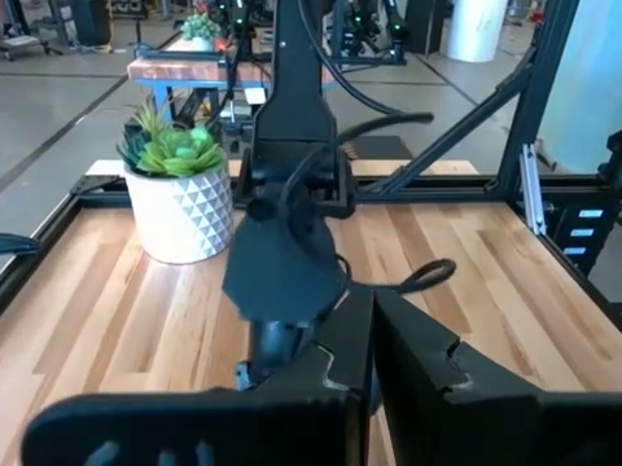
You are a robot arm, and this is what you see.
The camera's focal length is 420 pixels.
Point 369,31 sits 202.8 cm from the camera.
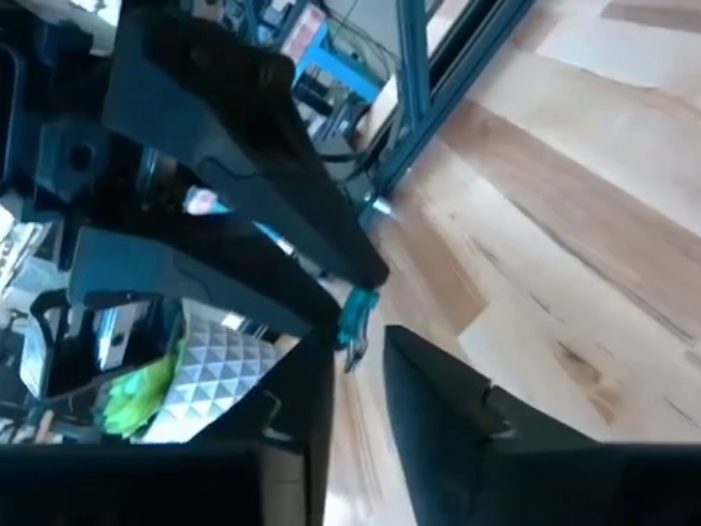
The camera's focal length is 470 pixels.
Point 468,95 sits 44.7 cm from the camera.
